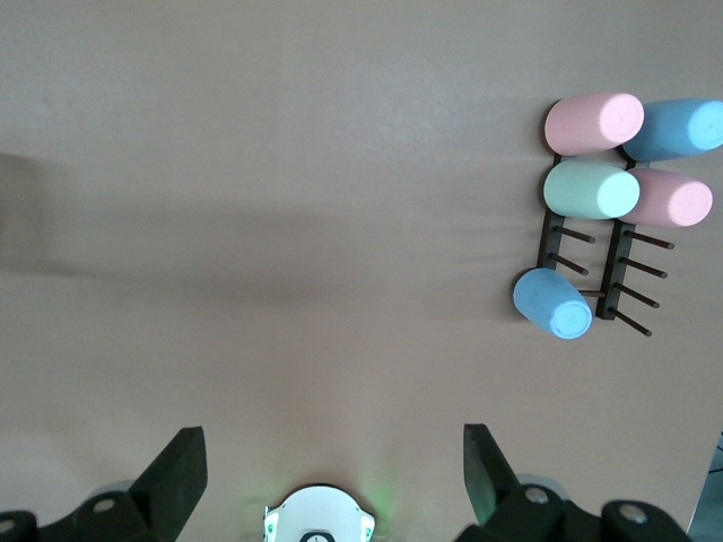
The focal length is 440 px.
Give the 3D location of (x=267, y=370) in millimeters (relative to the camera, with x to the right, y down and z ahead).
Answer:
(-151, 153, 679)

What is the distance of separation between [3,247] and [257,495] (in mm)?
547

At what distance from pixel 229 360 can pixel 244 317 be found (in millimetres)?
76

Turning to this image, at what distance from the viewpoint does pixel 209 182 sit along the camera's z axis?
598 millimetres

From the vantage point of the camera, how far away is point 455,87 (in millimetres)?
573

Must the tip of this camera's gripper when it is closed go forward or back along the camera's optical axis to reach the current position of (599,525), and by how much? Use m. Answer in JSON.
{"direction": "back", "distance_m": 0.066}

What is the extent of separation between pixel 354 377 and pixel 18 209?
1.754 ft

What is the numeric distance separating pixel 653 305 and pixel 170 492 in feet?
2.119

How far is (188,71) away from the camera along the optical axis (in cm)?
55.8

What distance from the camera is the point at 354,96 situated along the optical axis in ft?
1.880

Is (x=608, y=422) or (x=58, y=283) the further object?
(x=608, y=422)

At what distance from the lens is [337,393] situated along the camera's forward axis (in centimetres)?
69.5

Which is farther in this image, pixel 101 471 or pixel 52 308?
pixel 101 471

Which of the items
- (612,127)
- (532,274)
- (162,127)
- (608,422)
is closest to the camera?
(612,127)

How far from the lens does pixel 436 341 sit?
67.4cm

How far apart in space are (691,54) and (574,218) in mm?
250

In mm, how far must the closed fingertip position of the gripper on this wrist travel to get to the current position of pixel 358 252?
476

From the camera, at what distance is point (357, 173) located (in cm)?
60.1

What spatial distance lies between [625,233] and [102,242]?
74.7 centimetres

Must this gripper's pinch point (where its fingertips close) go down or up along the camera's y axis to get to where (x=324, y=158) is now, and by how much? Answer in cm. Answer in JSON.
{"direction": "up", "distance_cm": 21.5}

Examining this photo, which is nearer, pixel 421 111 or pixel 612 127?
pixel 612 127

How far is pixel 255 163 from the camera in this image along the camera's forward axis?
0.593m

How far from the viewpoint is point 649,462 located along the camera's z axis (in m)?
0.750

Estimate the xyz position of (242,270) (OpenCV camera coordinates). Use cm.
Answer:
(-17.7, -0.3, 63.5)

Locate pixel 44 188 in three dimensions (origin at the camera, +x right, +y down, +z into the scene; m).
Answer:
(-0.438, -0.116, 0.593)

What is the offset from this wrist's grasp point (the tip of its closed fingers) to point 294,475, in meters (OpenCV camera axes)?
(-0.108, 0.284, 0.572)

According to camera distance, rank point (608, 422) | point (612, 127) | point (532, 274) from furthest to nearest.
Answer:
point (608, 422)
point (532, 274)
point (612, 127)
